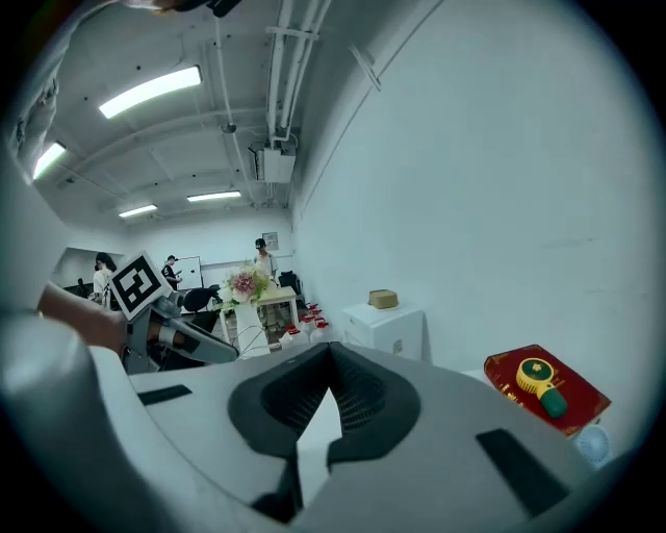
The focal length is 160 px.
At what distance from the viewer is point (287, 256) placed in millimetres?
4400

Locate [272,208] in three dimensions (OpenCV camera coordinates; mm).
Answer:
(-1752, -1636, 4211)

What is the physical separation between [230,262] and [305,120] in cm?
363.1

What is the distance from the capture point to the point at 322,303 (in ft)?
7.349

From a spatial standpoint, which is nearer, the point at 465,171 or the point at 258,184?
the point at 465,171

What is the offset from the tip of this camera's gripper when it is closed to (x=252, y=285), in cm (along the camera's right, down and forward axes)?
(-21.7, 0.3, 29.9)

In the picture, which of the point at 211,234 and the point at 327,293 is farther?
the point at 211,234

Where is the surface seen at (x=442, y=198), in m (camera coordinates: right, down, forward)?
(0.422, -0.260, 0.508)

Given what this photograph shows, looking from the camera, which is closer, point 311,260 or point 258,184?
point 311,260

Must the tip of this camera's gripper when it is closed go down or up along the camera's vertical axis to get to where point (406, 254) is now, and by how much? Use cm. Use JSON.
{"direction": "up", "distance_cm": 10.8}

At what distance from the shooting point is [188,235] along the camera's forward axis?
3.267 metres

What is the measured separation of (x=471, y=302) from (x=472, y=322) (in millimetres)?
74

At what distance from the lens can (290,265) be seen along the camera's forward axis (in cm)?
443.9

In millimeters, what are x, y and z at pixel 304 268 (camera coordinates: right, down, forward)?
(-592, 50, 3199)

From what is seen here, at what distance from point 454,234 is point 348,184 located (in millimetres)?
950

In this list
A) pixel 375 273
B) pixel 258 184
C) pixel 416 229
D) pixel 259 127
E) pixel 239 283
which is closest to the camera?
pixel 239 283

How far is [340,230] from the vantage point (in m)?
1.435

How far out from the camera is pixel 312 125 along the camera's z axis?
1.831 meters

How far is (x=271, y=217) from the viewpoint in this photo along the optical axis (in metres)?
4.212

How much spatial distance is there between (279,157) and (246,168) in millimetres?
813

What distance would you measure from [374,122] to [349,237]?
85.5 centimetres

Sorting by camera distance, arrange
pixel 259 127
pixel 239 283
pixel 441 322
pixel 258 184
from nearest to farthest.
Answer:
pixel 239 283 → pixel 441 322 → pixel 259 127 → pixel 258 184

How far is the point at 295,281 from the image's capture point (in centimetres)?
383.6

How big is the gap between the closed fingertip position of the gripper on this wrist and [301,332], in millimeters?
1577

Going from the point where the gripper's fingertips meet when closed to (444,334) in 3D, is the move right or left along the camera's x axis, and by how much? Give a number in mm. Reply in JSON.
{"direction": "right", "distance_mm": 477}

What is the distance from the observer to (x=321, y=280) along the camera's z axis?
7.177 ft

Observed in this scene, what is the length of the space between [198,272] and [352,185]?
436.3 centimetres
